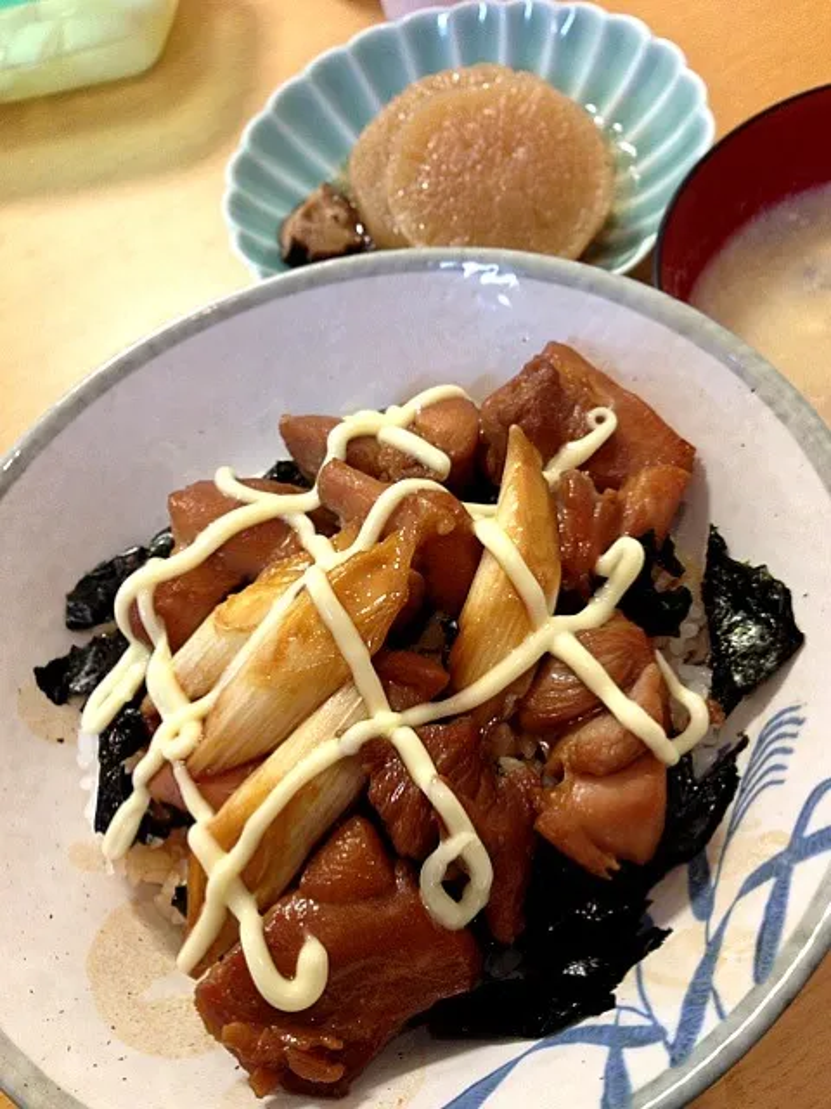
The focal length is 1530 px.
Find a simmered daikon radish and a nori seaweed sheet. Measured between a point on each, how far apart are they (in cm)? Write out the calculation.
Simmered daikon radish: pixel (501, 170), depth: about 38.9 cm
Nori seaweed sheet: pixel (584, 924), depth: about 27.7 cm
Difference in the image plane: about 16.5 cm
Depth difference = 38.9 - 27.7 = 11.2 cm
Total distance = sqrt(difference in the image plane^2 + depth difference^2) = sqrt(16.5^2 + 11.2^2) = 19.9 cm
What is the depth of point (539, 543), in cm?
28.7
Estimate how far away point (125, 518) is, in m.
0.346
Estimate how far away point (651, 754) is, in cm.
27.3
